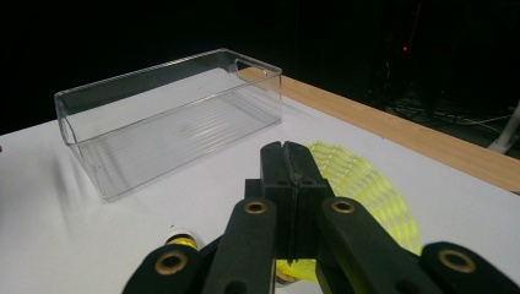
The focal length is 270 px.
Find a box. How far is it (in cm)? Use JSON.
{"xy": [149, 119], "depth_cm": 26.6}
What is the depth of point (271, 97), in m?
0.355
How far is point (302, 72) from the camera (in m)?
1.529
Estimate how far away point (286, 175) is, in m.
0.088
